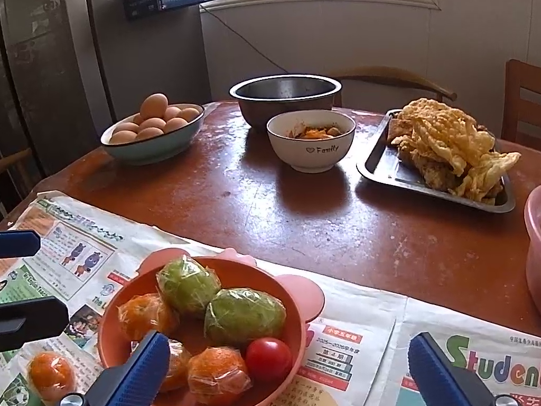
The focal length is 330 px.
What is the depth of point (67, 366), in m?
0.19
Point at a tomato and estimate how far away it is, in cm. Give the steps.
Position in the image: (267, 354)
Edges: (244, 360), (292, 360)
Apparent span = 292 - 244 = 48 px
True span ≈ 2.9 cm
Distance from the camera = focal length × true span / apparent span = 330 × 2.9 / 48 = 19.9 cm
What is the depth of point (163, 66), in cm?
93.4
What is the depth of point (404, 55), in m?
0.97
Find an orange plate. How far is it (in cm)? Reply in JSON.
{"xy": [302, 297], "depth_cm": 23.2}
